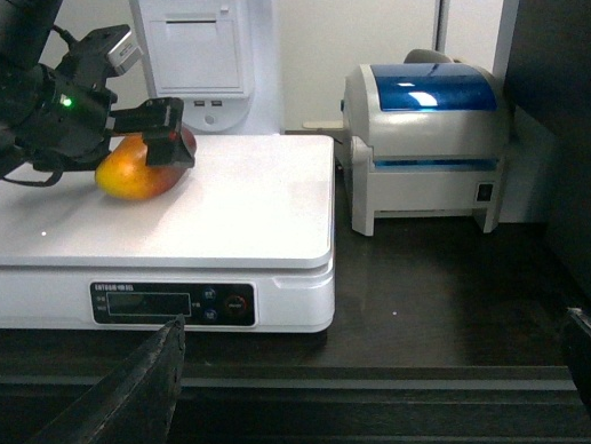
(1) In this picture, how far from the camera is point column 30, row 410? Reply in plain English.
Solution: 395 millimeters or so.
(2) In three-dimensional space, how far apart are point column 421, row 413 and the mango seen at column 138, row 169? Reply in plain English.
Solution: About 325 millimeters.
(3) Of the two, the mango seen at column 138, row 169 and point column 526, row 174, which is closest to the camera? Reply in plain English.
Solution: The mango seen at column 138, row 169 is closer to the camera.
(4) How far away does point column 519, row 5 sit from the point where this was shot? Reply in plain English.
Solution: I'd say 444 millimeters.
